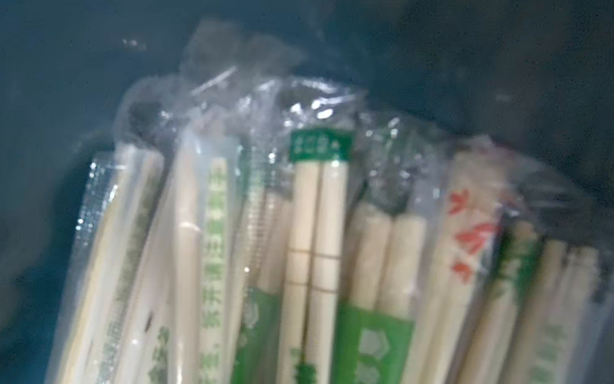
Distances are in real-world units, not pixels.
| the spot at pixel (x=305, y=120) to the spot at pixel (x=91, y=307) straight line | 63 millimetres |
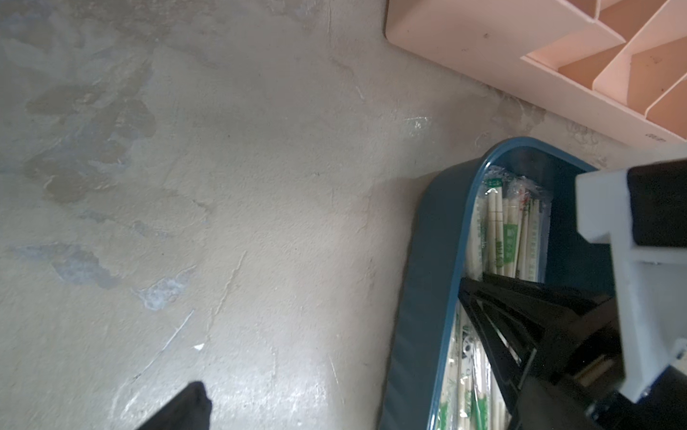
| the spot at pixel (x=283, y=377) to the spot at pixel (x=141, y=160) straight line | 139 millimetres |
